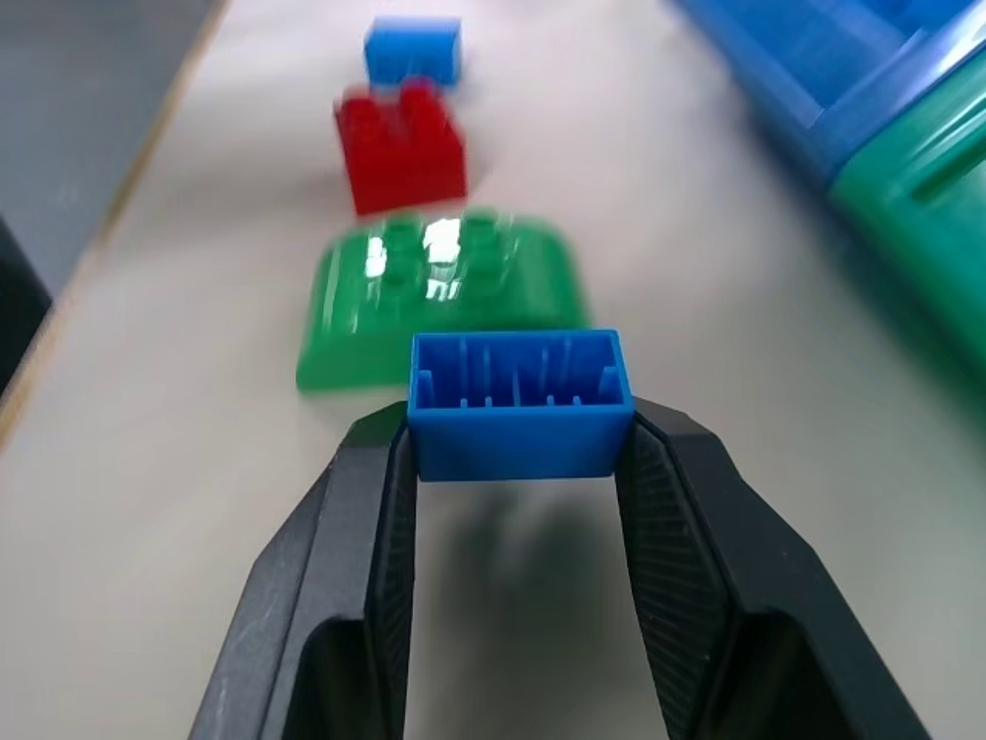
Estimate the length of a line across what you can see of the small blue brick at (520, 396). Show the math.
Actual size ≈ 2.3 cm
Edges: (519, 332), (522, 479)
Apparent size = √((522 - 519)² + (479 - 332)²) = 147 px
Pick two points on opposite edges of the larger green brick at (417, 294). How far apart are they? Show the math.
Actual size ≈ 5.8 cm
Edges: (306, 330), (567, 246)
Apparent size = √((567 - 306)² + (330 - 246)²) = 274 px
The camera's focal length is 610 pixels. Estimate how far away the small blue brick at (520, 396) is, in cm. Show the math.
Depth = focal length × actual size / apparent size = 610 × 2.3 / 147 = 9.5 cm
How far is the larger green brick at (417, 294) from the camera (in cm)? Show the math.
Depth = focal length × actual size / apparent size = 610 × 5.8 / 274 = 12.9 cm
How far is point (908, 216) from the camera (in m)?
0.110
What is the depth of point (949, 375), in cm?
12.2
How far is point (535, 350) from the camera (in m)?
0.095
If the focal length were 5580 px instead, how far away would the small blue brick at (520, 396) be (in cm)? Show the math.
Depth = focal length × actual size / apparent size = 5580 × 2.3 / 147 = 87.3 cm
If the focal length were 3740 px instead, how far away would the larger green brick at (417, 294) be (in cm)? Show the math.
Depth = focal length × actual size / apparent size = 3740 × 5.8 / 274 = 79.2 cm
